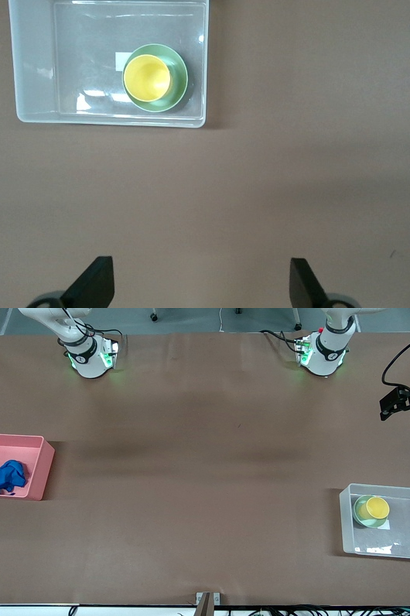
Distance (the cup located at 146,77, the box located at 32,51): 221 mm.
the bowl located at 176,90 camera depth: 532 mm.
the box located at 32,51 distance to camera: 558 mm.
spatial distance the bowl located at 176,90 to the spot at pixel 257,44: 180 mm.
